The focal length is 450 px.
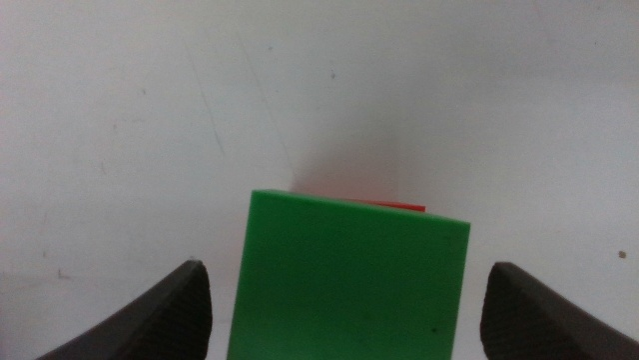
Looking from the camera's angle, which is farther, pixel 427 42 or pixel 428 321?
pixel 427 42

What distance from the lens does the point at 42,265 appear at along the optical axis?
0.608 feet

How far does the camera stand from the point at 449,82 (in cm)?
19.6

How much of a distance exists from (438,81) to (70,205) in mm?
164

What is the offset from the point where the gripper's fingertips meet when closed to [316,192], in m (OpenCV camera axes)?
(-0.006, -0.028, 0.072)

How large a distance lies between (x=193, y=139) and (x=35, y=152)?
0.065 metres

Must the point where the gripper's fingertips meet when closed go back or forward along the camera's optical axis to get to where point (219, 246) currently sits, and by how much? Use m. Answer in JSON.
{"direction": "forward", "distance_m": 0.069}

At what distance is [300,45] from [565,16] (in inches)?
4.64

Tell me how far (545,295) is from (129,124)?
6.44 inches

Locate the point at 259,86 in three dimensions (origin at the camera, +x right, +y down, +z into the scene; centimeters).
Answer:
(-2.3, -4.1, 19.2)

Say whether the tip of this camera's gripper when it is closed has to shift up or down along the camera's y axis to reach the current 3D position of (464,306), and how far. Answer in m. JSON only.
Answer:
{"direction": "down", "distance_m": 0.020}

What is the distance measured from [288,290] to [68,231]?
131 millimetres

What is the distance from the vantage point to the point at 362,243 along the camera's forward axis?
0.098 meters

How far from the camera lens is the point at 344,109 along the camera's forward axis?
0.634 ft

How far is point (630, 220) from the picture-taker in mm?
196

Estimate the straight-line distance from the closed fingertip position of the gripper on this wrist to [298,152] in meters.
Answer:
0.086

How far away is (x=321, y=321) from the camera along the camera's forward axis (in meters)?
0.095

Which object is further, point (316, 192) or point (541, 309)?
point (316, 192)

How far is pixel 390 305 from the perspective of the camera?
9.7cm

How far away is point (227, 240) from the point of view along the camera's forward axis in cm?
18.9

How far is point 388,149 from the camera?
0.634 ft

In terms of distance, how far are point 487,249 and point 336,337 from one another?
120mm

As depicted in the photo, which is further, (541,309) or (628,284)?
(628,284)

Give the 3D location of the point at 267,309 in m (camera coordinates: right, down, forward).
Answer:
(-0.010, 0.027, 0.096)

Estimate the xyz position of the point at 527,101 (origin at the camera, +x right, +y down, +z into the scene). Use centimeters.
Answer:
(9.3, -3.5, 19.7)
